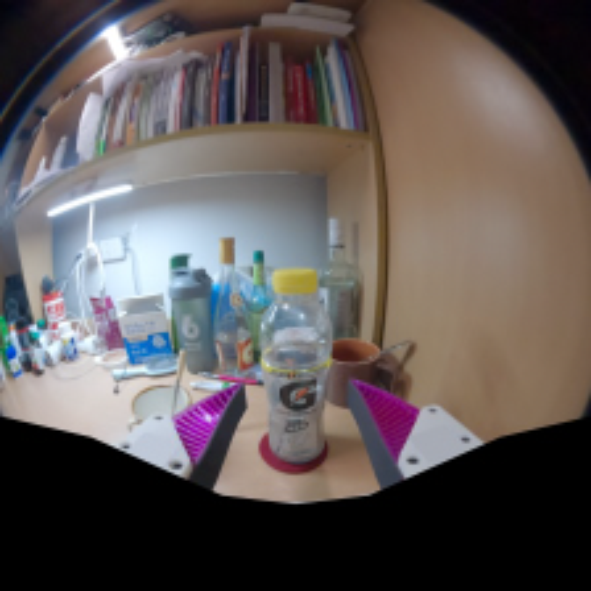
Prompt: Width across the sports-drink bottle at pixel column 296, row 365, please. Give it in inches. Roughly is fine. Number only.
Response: 2

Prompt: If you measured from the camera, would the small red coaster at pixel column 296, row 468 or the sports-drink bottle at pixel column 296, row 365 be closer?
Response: sports-drink bottle

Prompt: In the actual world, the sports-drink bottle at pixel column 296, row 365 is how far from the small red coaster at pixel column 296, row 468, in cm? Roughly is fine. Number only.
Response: 17

